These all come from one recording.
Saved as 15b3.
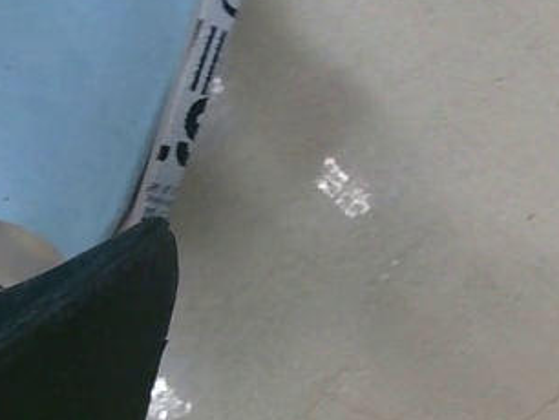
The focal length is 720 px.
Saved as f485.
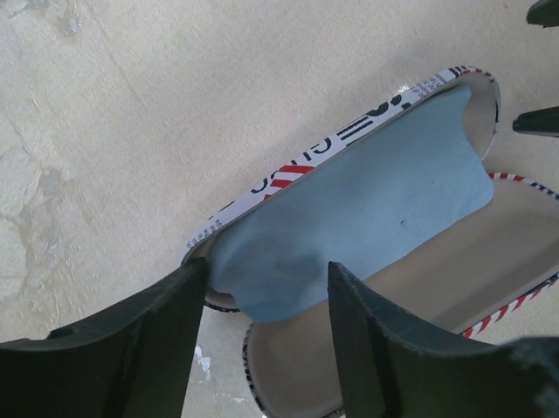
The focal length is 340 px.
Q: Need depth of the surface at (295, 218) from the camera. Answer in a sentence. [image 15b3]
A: By my estimate, the surface at (295, 218) is 21.4 cm from the camera.
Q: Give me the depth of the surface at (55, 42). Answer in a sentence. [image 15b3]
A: The distance between the lens and the surface at (55, 42) is 16.9 cm.
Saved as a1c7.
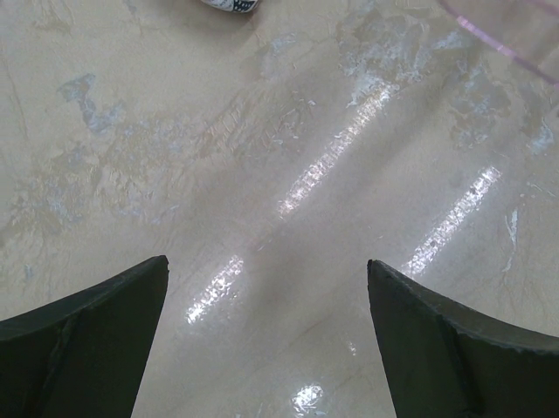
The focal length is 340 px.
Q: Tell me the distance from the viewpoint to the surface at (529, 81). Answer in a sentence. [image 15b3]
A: The surface at (529, 81) has a depth from the camera of 22.1 cm.
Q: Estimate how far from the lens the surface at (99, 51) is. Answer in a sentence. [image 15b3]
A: The distance between the lens and the surface at (99, 51) is 17.0 cm.
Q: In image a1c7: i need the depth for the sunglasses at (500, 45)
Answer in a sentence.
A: The sunglasses at (500, 45) sit 26.2 cm from the camera.
